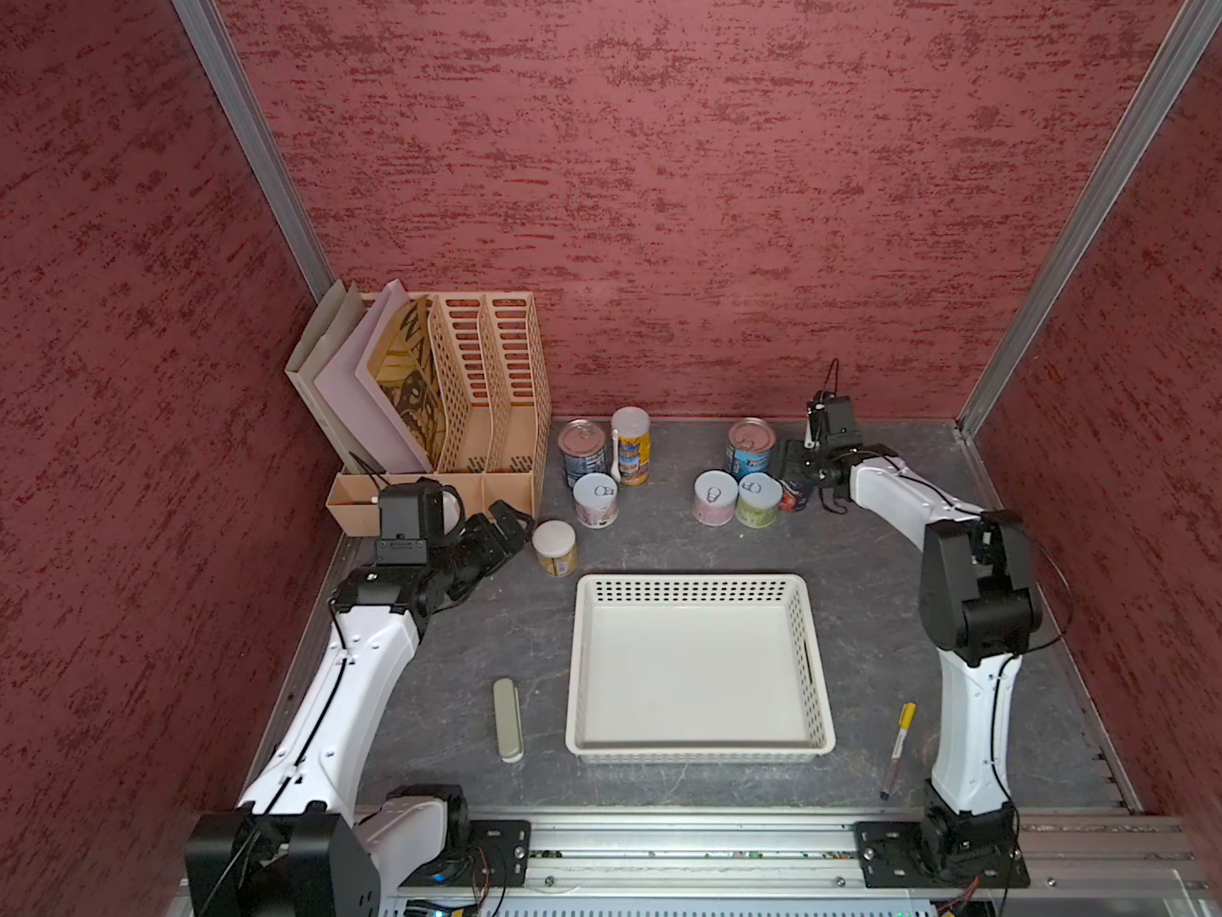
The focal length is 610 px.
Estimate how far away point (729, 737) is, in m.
0.842
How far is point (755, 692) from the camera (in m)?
0.879
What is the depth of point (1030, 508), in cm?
108.2
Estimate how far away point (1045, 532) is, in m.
1.045
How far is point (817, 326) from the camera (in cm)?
110.0
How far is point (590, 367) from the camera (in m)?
1.176
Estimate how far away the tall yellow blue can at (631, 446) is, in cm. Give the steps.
Actual size ≈ 15.2 cm
Endpoints: (631, 406), (631, 487)
Apparent size = 487 − 406 = 81 px
Depth = focal length × actual size / apparent size = 610 × 15.2 / 81 = 114.5 cm
